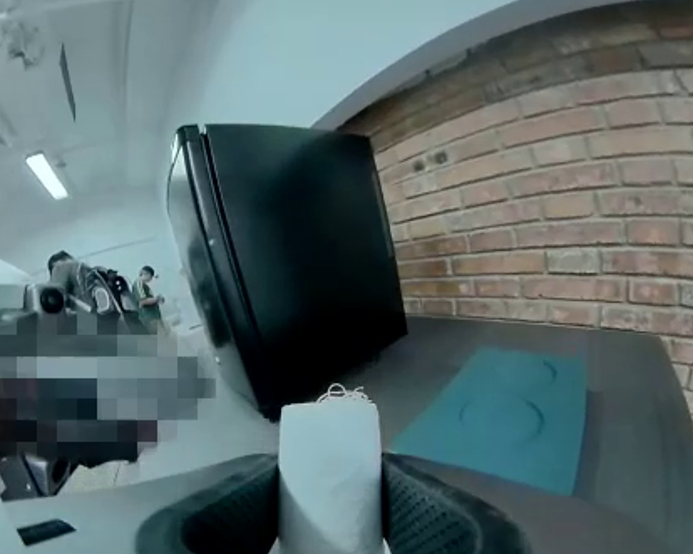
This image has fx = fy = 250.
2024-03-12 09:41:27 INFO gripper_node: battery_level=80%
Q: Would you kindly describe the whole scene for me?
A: A gripper holds a white object with loose strands at its top, above a dark tabletop beside a brick wall. A large black appliance-like box stands on the table near a flat mat with circular markings. People and equipment can be seen in the room to the left, and part of that area is pixelated.
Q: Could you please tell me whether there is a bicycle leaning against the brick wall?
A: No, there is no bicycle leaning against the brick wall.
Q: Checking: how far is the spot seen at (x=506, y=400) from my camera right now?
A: roughly 21.5 cm
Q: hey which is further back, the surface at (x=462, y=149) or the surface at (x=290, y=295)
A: the surface at (x=462, y=149)
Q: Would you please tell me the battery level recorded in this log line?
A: The recorded battery level is 80%.
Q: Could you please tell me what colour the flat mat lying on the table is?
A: The flat mat is teal.
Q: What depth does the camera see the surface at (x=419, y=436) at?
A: roughly 19.7 cm
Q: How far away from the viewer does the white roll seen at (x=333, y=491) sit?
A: roughly 6.6 cm
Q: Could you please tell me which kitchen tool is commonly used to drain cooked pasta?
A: A colander
